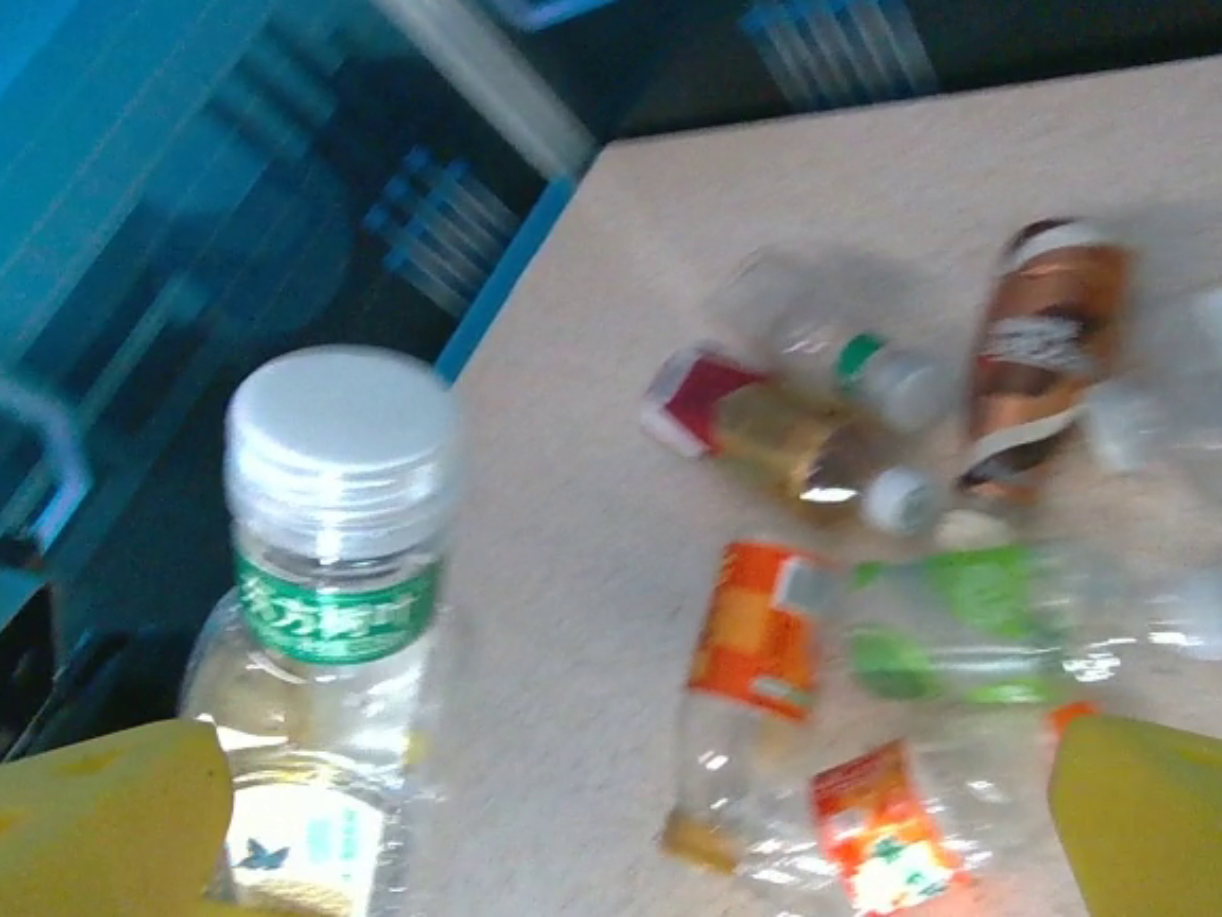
<question>Give an estimate of the overall length of the orange-label bottle at <756, 648>.</question>
<answer>2.9 in</answer>
<question>Ignore everything else; how wide is the orange-label bottle at <756, 648>?</question>
<answer>2.0 in</answer>
<question>What is the depth value of the orange-label bottle at <756, 648>?</question>
<answer>15.1 in</answer>
<question>What's the distance from my viewpoint to the brown-labelled bottle at <1049, 340>?</question>
<answer>14.5 in</answer>
